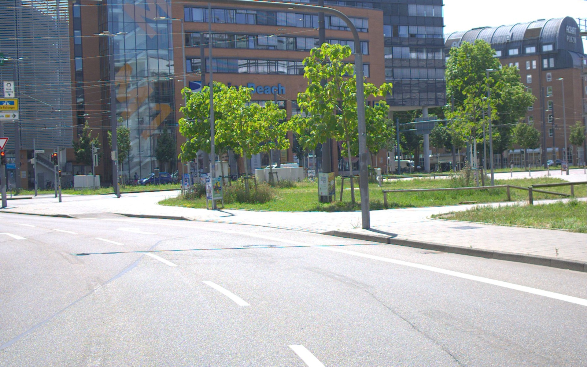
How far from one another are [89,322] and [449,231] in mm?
13924

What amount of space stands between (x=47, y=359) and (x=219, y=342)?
161cm

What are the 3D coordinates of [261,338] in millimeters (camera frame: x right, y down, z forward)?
(-279, 1490, 9886)

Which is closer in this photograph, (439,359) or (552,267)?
(439,359)

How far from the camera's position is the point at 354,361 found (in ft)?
28.3

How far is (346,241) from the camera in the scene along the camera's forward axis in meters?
24.5

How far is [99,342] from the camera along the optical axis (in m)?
9.64

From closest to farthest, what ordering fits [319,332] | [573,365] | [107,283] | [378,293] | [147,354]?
[573,365], [147,354], [319,332], [378,293], [107,283]

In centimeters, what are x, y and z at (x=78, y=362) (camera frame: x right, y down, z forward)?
(-180, 154, 885)

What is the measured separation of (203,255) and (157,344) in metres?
10.9

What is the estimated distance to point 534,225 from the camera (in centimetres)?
2302

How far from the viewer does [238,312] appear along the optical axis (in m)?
11.8

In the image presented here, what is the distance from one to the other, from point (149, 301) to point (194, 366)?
15.0ft

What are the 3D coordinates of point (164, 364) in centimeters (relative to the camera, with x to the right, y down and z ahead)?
(-104, 151, 865)

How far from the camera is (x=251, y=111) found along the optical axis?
52.3 meters

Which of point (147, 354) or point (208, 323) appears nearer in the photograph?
point (147, 354)

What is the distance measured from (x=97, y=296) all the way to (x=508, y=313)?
544 cm

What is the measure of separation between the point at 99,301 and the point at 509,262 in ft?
24.9

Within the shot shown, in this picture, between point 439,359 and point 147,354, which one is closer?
point 439,359

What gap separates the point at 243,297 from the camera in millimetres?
13244

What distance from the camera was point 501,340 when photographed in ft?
31.3

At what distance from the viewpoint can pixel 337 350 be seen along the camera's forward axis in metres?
9.23

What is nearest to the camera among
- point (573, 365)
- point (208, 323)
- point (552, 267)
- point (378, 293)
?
point (573, 365)
